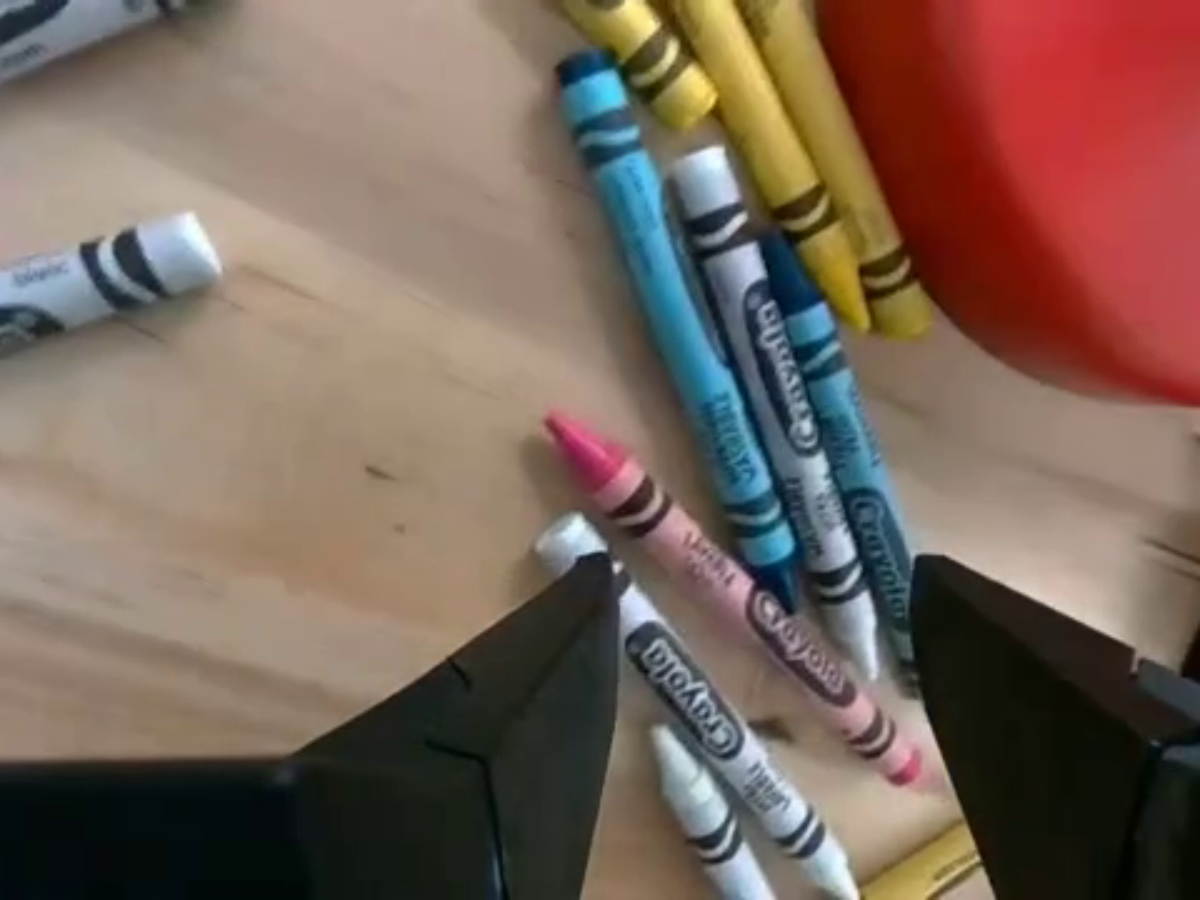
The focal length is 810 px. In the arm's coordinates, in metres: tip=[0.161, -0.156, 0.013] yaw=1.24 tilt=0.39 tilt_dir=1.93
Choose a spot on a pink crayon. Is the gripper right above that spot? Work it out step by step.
Pink crayon: at (723, 588)
Where the gripper would land: (722, 547)
Gap right in the picture ≈ 0.000 m
Gap up in the picture ≈ -0.006 m
Picture right, in the arm's axes = (cos(yaw), sin(yaw)) = (cos(1.24), sin(1.24)) = (0.325, 0.946)
Picture up, in the arm's axes = (-sin(yaw), cos(yaw)) = (-0.946, 0.325)
Move = gap right × picture right + gap up × picture up = 0.000 × (0.325, 0.946) + (-0.006) × (-0.946, 0.325) = (0.006, -0.002) m
Target = tip + move = (0.161, -0.156) + (0.006, -0.002) = (0.167, -0.158) m
Length of the move = √(0.006² + (-0.002)²) = 0.006 m
Lined up (within 0.02 m)? 0.006 < 0.02, so yes
